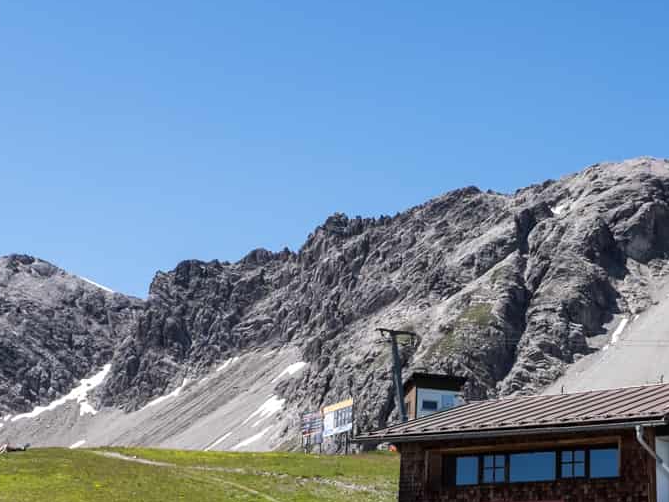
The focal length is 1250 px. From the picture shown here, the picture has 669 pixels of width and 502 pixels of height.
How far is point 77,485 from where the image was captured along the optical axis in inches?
2209

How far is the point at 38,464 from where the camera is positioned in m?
62.8

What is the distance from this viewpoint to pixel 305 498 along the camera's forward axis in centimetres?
5975

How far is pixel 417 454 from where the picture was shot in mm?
36462

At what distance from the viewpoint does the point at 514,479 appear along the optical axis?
34.3 metres

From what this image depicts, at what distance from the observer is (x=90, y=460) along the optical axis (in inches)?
2669

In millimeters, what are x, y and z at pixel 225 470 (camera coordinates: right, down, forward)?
(-5748, 11841, 67543)

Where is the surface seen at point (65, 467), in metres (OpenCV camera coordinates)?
(-12.93, 10.62, 62.18)

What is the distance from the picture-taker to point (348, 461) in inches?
2897

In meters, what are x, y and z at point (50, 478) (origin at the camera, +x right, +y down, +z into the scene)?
(-12.68, 10.36, 57.78)

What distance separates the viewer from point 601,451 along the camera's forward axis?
32925 mm

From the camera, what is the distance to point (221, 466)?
70736 millimetres
